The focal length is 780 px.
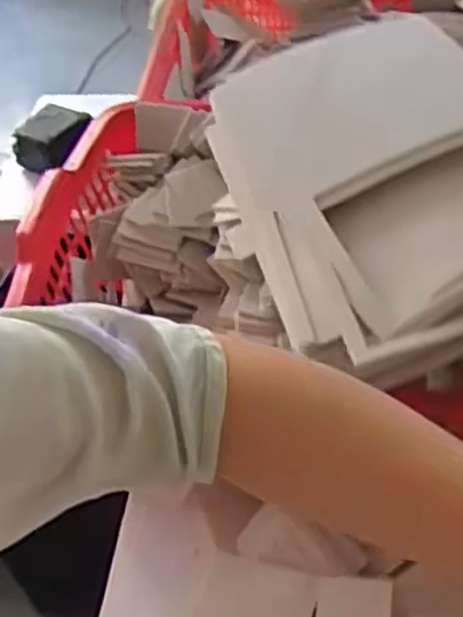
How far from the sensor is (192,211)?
67.5 cm

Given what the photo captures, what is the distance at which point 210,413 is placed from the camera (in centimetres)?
36.4

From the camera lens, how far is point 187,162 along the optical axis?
724mm

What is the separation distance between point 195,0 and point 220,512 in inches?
25.83

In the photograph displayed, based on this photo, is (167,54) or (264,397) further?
(167,54)

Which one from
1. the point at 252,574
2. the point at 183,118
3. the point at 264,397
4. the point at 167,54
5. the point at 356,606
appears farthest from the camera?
the point at 167,54

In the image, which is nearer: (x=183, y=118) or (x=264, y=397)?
(x=264, y=397)

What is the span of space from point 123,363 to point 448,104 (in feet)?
1.185

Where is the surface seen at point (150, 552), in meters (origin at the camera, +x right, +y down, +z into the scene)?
(-0.060, 0.184, 0.596)

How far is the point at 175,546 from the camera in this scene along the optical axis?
0.595 m

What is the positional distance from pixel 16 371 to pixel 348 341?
0.678ft

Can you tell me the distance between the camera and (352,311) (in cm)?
46.3

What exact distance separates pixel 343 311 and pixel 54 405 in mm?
202

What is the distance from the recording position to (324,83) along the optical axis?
2.013 ft

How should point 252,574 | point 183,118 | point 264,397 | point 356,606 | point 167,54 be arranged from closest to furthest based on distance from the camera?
point 264,397, point 356,606, point 252,574, point 183,118, point 167,54

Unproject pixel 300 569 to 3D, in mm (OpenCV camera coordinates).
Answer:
(49, 183, 543)

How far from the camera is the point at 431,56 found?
1.895 feet

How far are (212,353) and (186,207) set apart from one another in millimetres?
332

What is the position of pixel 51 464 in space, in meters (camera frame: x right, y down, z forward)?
(-0.072, 0.063, 0.327)

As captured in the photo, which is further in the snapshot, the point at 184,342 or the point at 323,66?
the point at 323,66

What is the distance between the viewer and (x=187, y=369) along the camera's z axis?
357mm

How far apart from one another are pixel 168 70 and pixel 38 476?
74.6 centimetres

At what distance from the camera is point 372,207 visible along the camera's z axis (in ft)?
1.652
